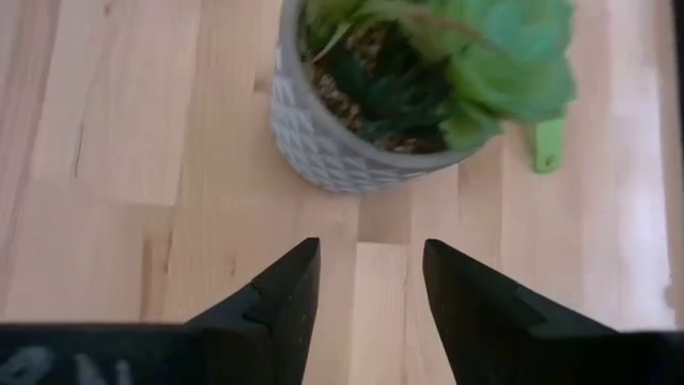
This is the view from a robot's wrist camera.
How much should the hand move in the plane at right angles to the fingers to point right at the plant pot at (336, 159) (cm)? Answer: 1.3 left / 0.6 up
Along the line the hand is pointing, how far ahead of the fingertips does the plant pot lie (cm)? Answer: 8.5
